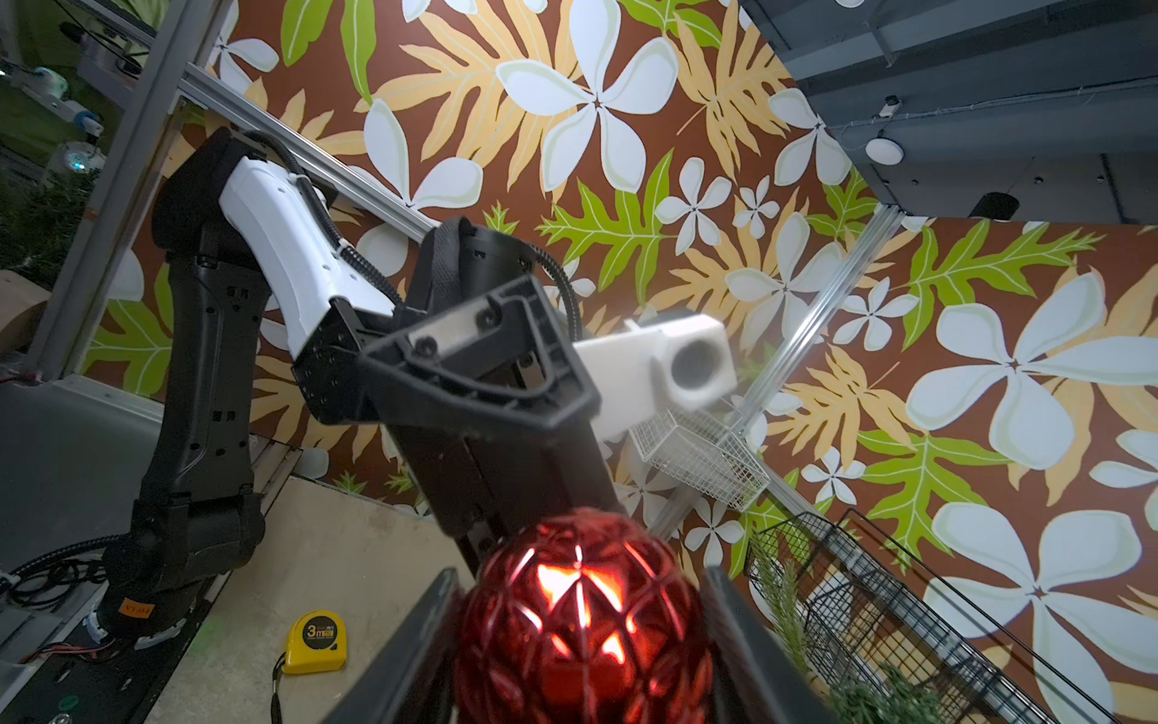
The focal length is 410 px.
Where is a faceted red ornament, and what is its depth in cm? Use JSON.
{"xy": [581, 635], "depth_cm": 6.9}
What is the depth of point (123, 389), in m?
0.558
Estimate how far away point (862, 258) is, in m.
0.816
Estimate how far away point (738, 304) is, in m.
0.803
